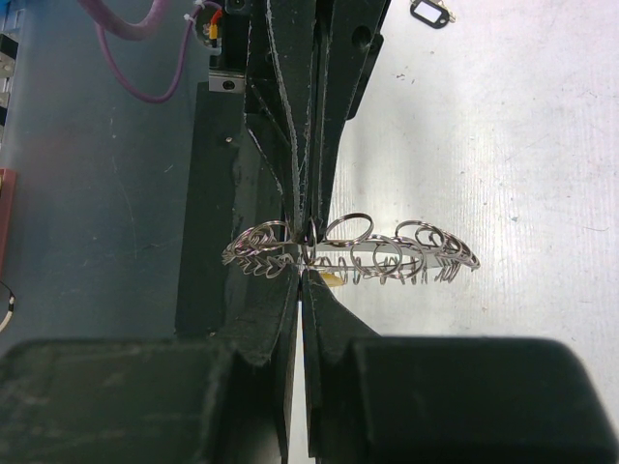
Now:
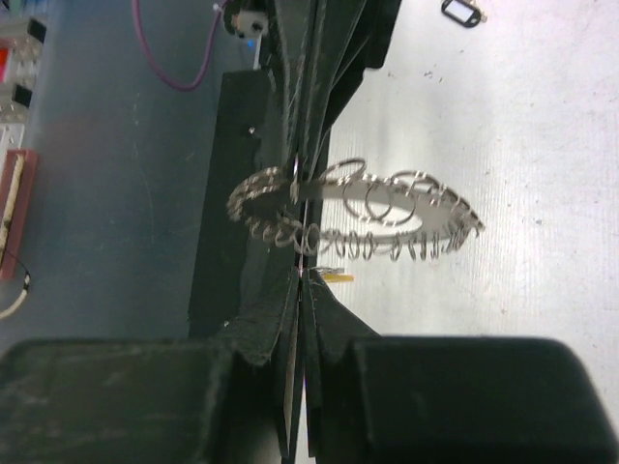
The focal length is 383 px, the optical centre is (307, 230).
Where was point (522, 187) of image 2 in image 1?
[497, 185]
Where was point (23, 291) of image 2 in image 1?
[8, 312]
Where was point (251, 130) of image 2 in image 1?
[229, 140]
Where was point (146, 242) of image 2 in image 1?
[129, 256]
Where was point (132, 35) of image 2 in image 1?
[104, 48]
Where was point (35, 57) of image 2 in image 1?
[8, 74]
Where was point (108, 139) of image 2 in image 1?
[86, 155]
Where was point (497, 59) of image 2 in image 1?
[467, 58]
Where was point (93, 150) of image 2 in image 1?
[71, 166]
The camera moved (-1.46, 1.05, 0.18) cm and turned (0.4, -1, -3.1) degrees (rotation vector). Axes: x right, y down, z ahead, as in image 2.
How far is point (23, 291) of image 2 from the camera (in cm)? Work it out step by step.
In image 1: (8, 312)
Lens distortion: small
With the camera's turn undone = (8, 312) rotated by (-0.4, 1, 3.1) degrees = (14, 298)
Parallax in x = 14 − 23 = -9 px, too small to triangulate
Estimated depth ≈ 56.1 cm
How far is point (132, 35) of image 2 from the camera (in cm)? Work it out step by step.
In image 1: (104, 48)
Lens distortion: small
With the camera's turn undone = (104, 48) rotated by (-0.4, 1, 3.1) degrees = (123, 42)
Parallax in x = 123 − 132 = -9 px, too small to triangulate
Estimated depth ≈ 58.7 cm
